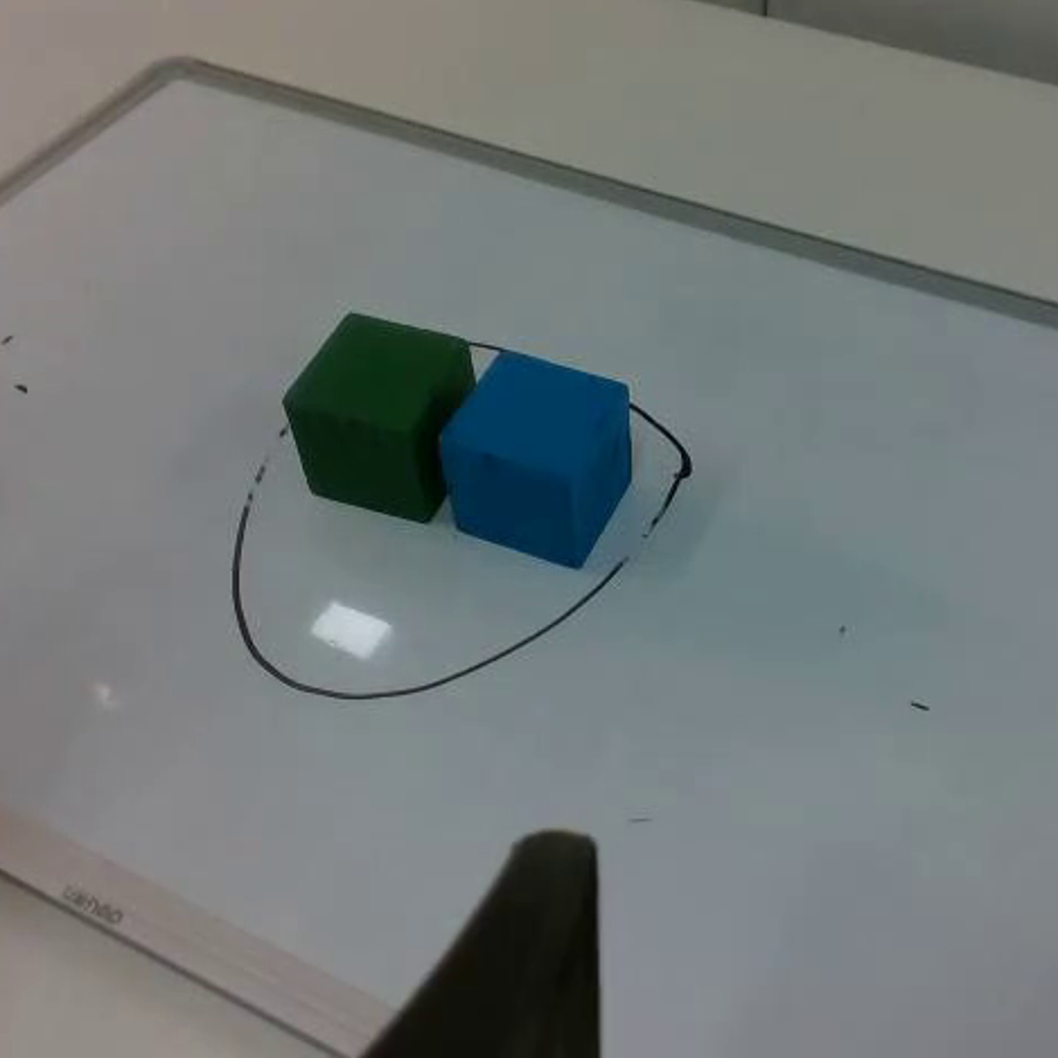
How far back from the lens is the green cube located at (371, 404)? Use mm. About 470 millimeters from the camera.
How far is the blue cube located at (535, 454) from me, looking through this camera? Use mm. 454 millimeters, roughly.
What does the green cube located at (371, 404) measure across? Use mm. I'd estimate 52 millimeters.
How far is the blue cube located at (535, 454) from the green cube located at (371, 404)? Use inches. I'd say 2.5 inches.
